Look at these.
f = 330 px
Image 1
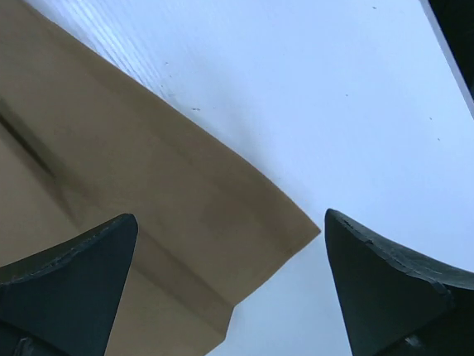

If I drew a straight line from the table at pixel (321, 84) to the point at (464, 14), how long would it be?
15.2 centimetres

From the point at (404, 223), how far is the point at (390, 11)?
17.1 centimetres

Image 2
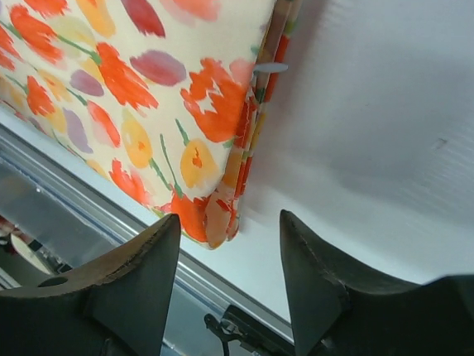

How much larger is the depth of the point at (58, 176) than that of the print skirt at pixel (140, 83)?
22.9 centimetres

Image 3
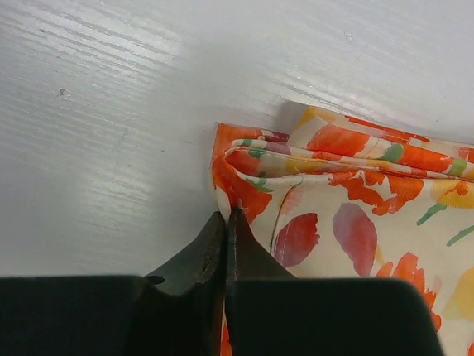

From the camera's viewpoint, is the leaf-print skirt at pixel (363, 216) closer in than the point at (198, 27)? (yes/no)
No

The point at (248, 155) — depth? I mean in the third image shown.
13.6 centimetres

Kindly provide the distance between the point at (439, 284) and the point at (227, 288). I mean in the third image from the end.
19.4 centimetres

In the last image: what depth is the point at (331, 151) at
14.4 centimetres

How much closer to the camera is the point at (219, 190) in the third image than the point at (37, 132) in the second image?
19.9 centimetres

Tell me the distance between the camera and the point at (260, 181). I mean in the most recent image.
13.9 centimetres

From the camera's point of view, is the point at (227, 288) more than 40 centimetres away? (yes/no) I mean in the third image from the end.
No

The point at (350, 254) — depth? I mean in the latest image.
15.4 centimetres

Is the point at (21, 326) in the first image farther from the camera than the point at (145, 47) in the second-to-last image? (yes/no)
No

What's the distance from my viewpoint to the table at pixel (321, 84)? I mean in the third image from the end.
24.9 centimetres

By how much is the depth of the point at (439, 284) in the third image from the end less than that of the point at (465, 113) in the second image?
3.8 centimetres

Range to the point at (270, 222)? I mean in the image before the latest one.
21.1 centimetres

